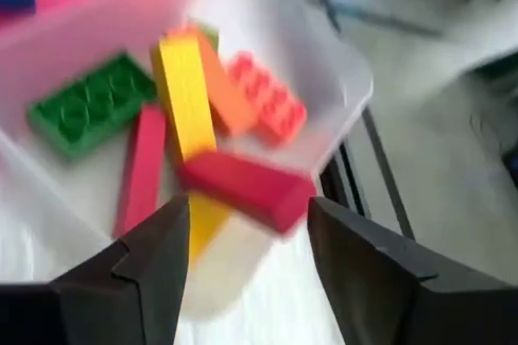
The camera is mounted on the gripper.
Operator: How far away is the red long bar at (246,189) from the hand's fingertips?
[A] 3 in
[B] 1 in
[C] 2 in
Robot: [C]
